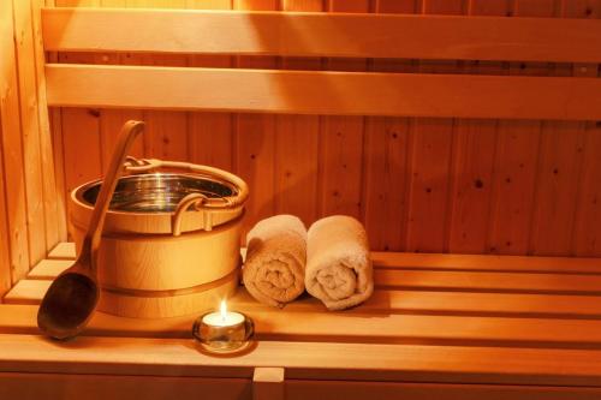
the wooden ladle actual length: 0.3 metres
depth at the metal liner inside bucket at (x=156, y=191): 1.7 metres
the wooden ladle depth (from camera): 1.5 metres
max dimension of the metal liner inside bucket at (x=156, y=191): 0.3 metres
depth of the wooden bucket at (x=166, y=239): 1.5 metres
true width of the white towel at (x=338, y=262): 0.1 metres
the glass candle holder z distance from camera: 1.5 metres
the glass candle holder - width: 0.1 metres
